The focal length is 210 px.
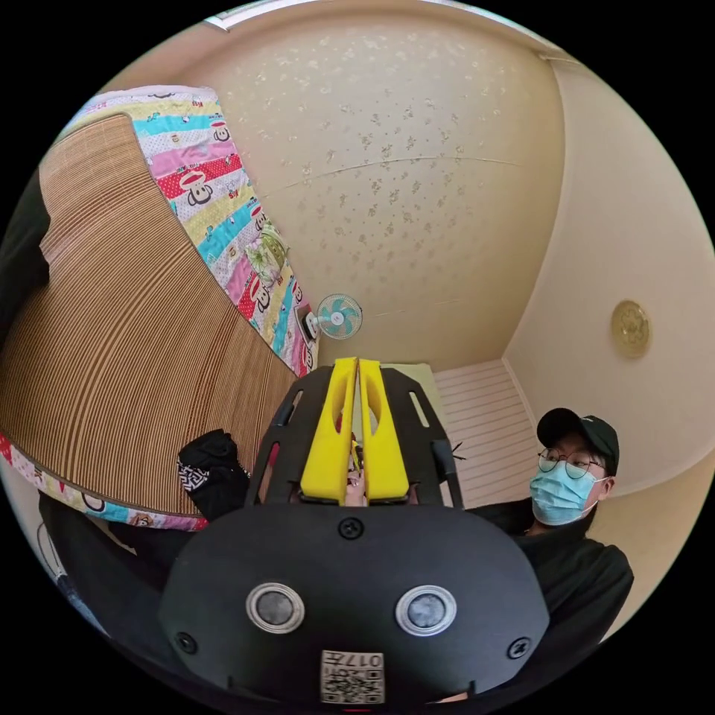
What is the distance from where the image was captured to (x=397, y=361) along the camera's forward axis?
2485 millimetres

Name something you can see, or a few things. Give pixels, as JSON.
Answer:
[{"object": "bamboo mat", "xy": [134, 335]}, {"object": "black garment", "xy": [212, 462]}, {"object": "colourful quilt", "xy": [223, 193]}]
